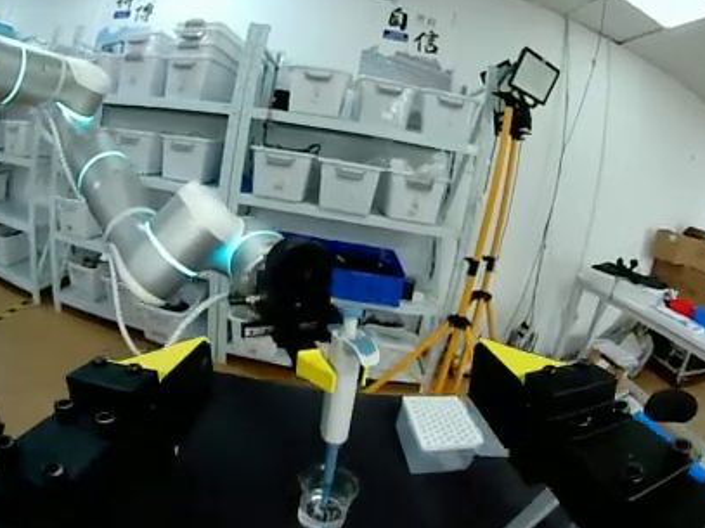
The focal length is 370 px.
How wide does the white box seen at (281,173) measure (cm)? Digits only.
26.7
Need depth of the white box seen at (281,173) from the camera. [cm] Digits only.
165.0
